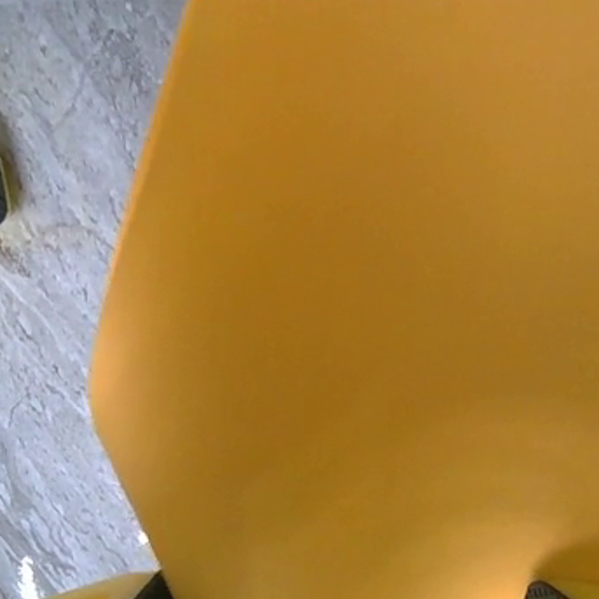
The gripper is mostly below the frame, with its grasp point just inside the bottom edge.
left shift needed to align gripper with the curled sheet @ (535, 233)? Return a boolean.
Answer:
false
